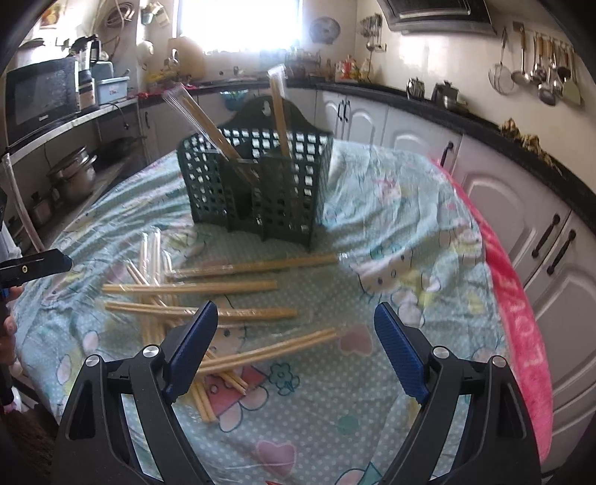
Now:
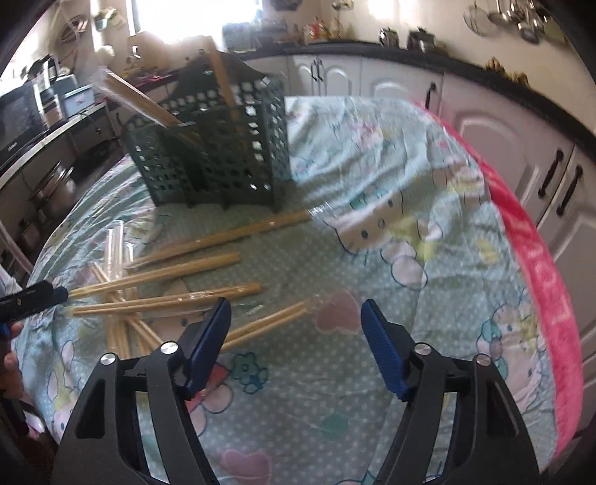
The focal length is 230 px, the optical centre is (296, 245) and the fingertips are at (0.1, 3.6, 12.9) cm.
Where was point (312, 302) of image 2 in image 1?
[337, 329]
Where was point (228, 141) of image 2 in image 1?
[281, 185]
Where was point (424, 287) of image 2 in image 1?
[422, 327]
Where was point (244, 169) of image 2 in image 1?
[290, 211]
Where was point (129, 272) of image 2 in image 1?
[169, 280]
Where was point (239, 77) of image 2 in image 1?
[294, 125]
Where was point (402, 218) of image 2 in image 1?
[410, 271]
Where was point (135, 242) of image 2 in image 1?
[173, 252]
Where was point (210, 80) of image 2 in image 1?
[266, 120]
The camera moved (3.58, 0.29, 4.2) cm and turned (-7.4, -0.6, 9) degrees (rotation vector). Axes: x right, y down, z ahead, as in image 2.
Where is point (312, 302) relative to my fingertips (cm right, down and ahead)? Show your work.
Same point in image 1: (337, 329)
Lens distortion: too large to triangulate
Depth by eye ≈ 15.4 cm
Right of the camera = (x - centre x) × depth / focal length = (312 - 296) × 15.4 / 230 = 1.1 cm
Down from the camera = (y - centre y) × depth / focal length = (302 - 245) × 15.4 / 230 = 3.8 cm
From the fingertips = (right, down, depth) - fingertips = (1.1, 3.8, 15.4) - (0.1, 3.6, 12.9) = (1.0, 0.2, 2.5) cm
Between the fingers? no
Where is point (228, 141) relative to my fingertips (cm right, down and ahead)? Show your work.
Same point in image 1: (281, 185)
Lens distortion: too large to triangulate
Depth by eye ≈ 17.6 cm
Right of the camera ≈ -5.8 cm
Down from the camera ≈ -8.9 cm
From the fingertips = (right, down, depth) - fingertips = (-5.8, -8.9, 17.6) - (0.1, 3.6, 12.9) = (-5.9, -12.5, 4.7) cm
Between the fingers? no
